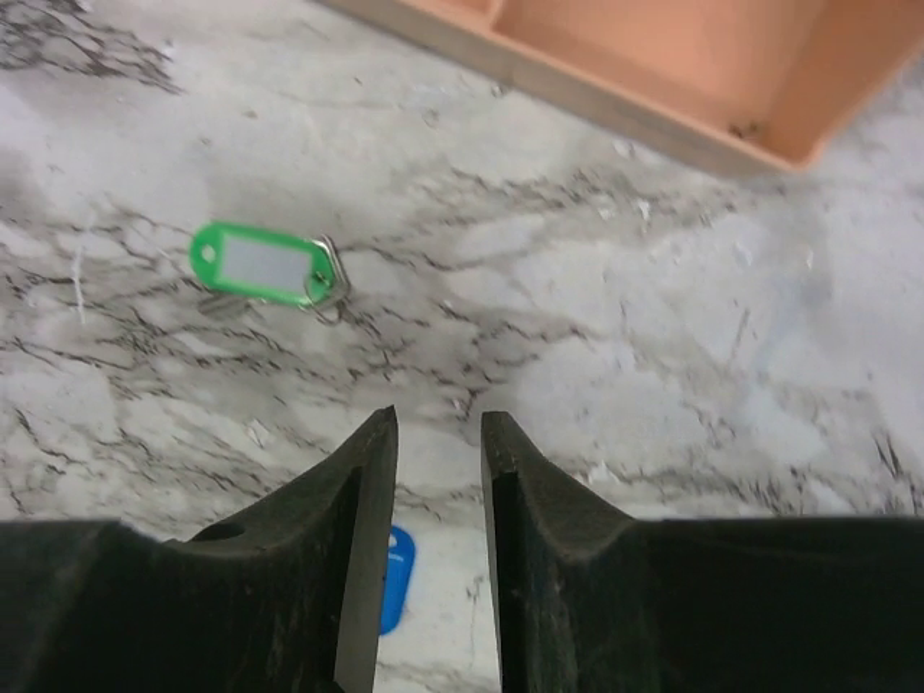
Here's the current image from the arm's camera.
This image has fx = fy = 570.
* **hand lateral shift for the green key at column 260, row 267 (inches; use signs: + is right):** -2.4
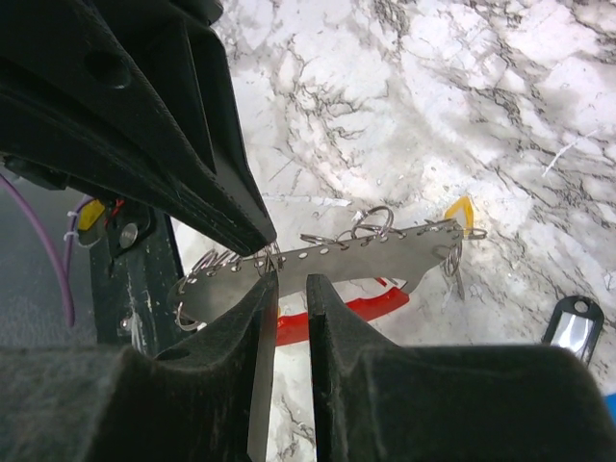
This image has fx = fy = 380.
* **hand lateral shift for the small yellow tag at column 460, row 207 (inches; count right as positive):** 4.3
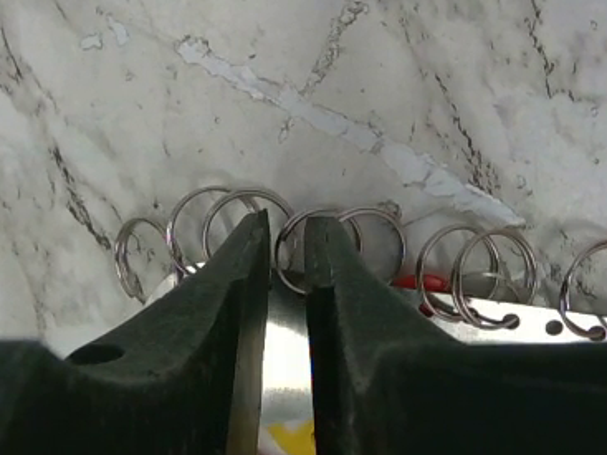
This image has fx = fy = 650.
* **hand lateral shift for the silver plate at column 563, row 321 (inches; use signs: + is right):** 2.6
